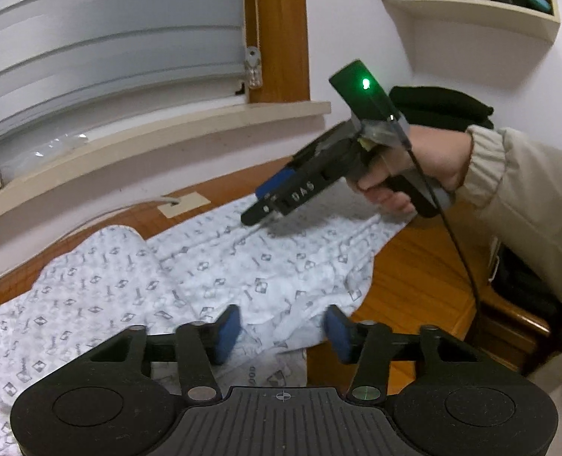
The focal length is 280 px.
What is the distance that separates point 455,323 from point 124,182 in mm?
430

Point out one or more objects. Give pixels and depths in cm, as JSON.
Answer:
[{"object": "wooden desk", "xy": [419, 279], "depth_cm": 21.6}]

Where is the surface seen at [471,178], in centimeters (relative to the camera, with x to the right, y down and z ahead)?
(17.4, -4.8, 21.3)

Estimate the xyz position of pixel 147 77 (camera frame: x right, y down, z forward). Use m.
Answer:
(-0.220, -0.252, 0.377)

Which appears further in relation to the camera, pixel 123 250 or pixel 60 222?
pixel 60 222

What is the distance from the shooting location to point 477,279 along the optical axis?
211mm

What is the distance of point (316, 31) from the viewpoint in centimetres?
49.5

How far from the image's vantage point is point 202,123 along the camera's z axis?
1.241ft

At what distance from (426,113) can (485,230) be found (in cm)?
48.9

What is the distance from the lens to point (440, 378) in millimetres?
57

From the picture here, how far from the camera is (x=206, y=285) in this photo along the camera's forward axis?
0.207 m

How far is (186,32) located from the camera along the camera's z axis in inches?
15.22

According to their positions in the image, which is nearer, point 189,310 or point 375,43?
point 189,310

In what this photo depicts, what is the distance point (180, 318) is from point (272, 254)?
0.099 meters

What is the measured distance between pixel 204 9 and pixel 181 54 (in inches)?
4.15

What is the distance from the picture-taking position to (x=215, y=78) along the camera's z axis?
0.482 m

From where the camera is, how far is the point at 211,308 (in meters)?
0.185
